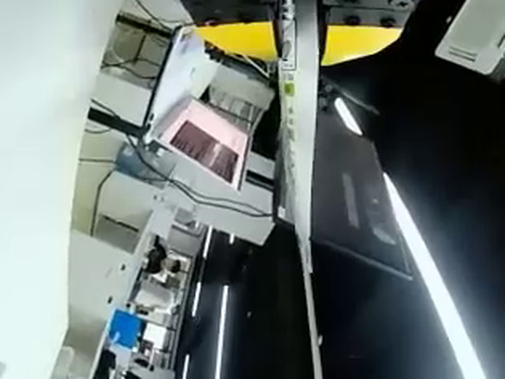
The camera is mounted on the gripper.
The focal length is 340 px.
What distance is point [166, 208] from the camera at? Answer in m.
Close to 3.86 m.

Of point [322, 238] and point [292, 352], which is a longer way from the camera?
point [292, 352]

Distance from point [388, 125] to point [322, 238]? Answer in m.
About 3.22 m apart.

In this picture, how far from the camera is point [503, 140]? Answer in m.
Close to 2.03 m.

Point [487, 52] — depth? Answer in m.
It's roughly 2.05 m from the lens.

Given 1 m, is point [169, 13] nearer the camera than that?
no

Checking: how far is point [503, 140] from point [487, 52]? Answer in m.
roughly 0.73 m

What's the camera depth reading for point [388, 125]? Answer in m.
It's 3.47 m away.

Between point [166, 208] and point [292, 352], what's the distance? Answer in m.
It comes to 2.18 m.

